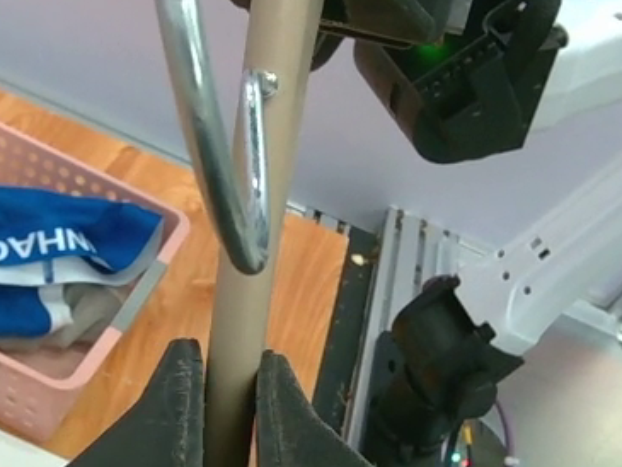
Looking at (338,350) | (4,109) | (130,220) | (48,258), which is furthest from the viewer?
(4,109)

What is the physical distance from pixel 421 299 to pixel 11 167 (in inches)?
14.10

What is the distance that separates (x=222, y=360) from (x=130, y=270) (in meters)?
0.45

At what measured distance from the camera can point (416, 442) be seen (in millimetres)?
593

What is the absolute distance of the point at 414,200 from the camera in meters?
0.88

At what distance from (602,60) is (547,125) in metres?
0.04

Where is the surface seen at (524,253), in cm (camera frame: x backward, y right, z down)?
(-51.7, 14.4, 1.4)

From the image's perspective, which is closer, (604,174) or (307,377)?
(604,174)

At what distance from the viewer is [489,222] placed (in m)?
0.88

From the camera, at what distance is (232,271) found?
0.412ft

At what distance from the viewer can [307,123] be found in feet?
2.74

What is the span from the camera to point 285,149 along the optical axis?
0.13 metres

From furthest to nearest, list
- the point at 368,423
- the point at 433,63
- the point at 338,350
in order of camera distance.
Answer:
the point at 338,350, the point at 368,423, the point at 433,63

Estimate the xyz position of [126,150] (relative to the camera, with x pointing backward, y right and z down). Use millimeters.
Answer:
(-773, -197, -88)

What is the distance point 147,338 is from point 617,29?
41.3 centimetres

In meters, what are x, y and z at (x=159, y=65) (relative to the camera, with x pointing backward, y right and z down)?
(-0.831, -0.173, -0.190)

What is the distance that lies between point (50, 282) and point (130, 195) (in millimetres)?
117

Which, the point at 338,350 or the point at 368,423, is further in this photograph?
the point at 338,350

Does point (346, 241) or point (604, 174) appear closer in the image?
point (604, 174)

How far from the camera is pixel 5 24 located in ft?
2.72

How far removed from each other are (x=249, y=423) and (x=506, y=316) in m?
0.41

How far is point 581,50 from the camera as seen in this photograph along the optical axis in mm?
338

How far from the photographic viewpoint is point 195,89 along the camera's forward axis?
99 millimetres
